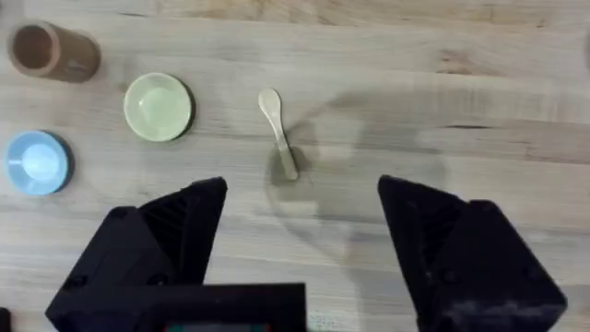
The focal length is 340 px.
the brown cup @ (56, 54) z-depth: 34 cm
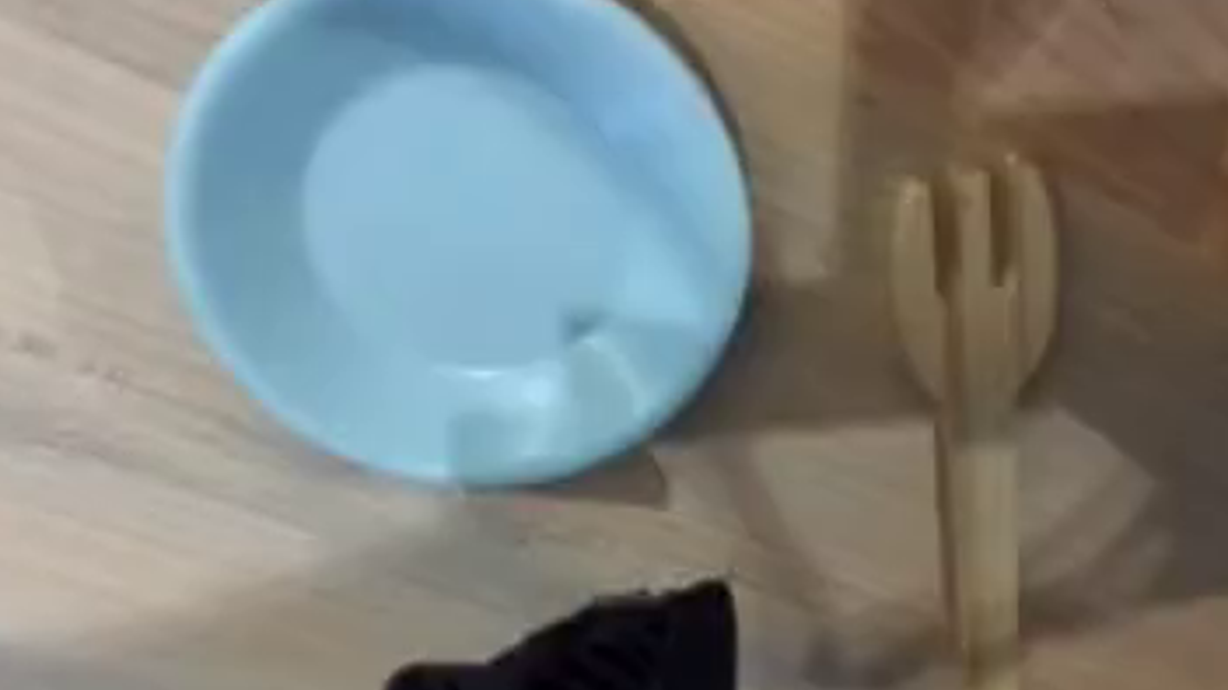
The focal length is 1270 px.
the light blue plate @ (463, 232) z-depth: 18 cm
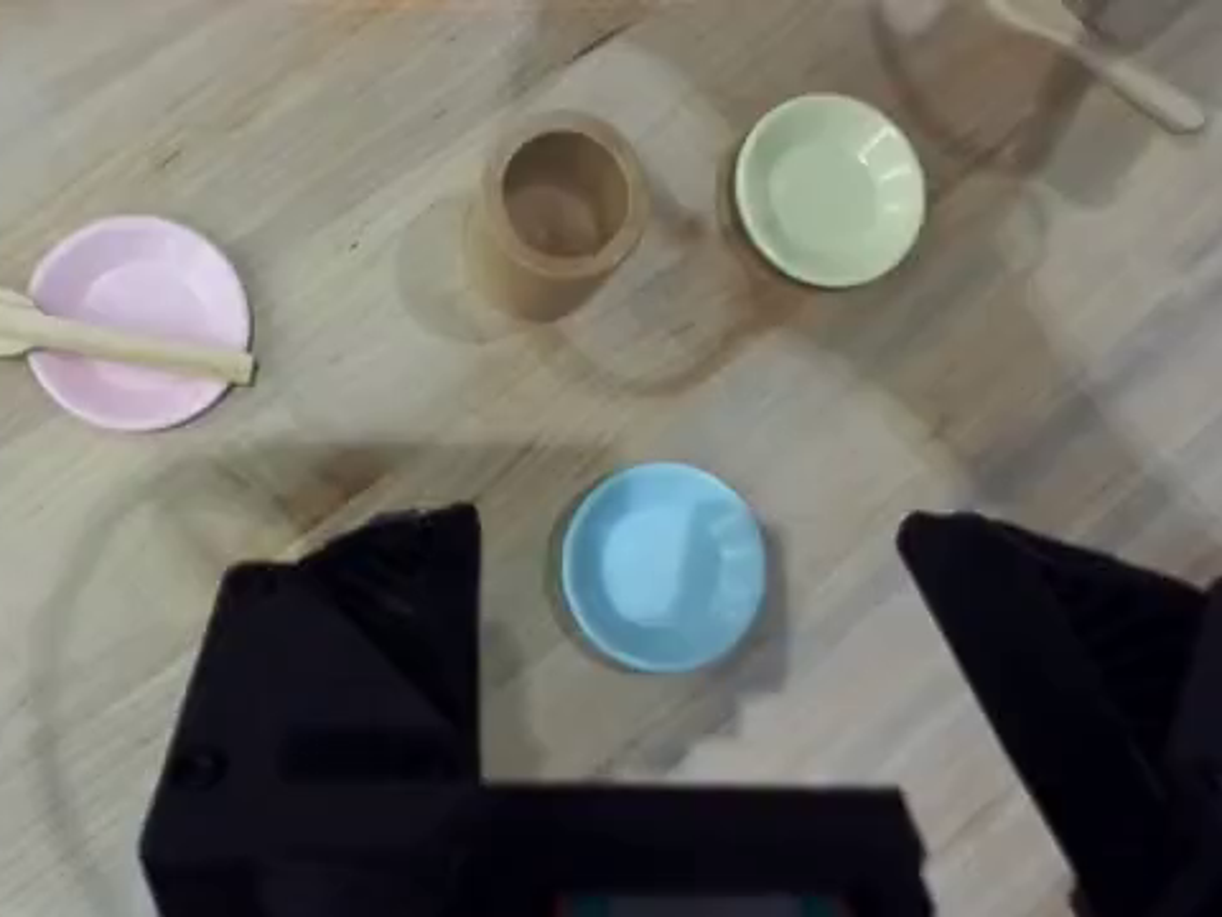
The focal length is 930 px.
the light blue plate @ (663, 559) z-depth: 36 cm
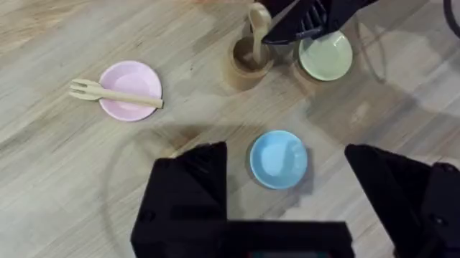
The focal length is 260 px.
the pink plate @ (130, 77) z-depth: 34 cm
